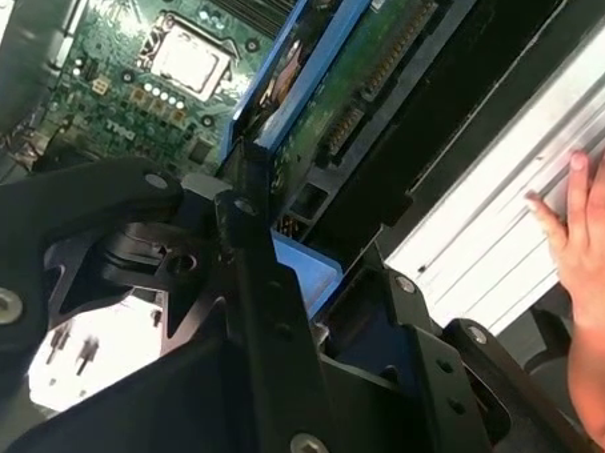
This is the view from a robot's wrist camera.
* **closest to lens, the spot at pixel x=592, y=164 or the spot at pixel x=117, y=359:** spot at pixel x=592, y=164
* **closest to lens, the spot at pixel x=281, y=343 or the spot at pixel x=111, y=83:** spot at pixel x=281, y=343
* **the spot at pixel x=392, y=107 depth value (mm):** 118
